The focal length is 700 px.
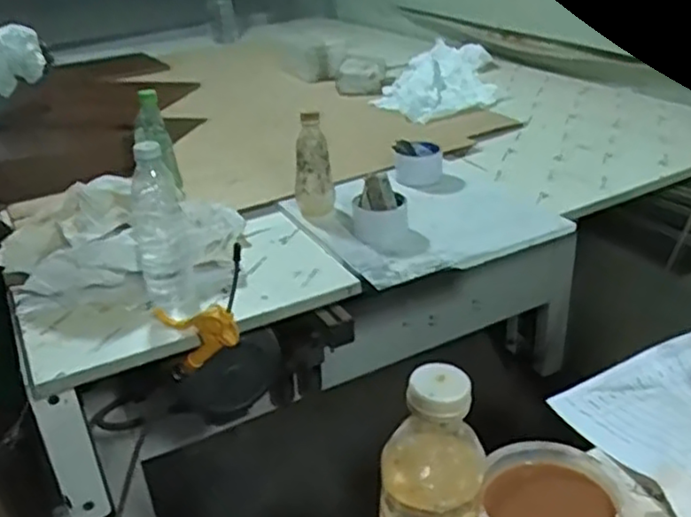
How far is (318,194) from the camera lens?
3.691 ft

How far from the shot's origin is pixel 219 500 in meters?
1.608

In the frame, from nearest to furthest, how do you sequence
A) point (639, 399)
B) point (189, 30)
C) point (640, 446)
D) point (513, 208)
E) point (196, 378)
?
point (640, 446) < point (639, 399) < point (196, 378) < point (513, 208) < point (189, 30)

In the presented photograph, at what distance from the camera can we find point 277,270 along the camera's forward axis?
101.1cm

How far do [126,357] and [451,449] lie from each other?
1.649ft

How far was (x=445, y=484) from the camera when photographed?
46.6 cm

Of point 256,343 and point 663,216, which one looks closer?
point 256,343

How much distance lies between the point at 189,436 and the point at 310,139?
722mm

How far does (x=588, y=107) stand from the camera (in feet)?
5.224

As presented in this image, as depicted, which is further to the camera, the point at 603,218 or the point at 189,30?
the point at 189,30

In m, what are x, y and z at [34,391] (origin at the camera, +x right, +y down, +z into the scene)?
(-0.367, 0.157, 0.823)

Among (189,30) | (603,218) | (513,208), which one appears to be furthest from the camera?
(189,30)

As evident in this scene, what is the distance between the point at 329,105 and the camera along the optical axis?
178.0cm

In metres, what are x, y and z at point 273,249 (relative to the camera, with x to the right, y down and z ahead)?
(-0.112, -0.014, 1.085)

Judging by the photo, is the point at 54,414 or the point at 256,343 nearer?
the point at 54,414

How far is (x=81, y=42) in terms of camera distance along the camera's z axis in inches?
97.41

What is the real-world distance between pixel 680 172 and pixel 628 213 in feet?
1.227

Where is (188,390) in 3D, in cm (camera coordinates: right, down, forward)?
(-22.6, 19.1, 100.4)

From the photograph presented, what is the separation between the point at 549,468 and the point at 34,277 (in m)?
0.678

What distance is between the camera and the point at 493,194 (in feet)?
3.898

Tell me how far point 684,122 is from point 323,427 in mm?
1045

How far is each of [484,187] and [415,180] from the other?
0.392ft

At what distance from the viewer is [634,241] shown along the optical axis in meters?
1.626
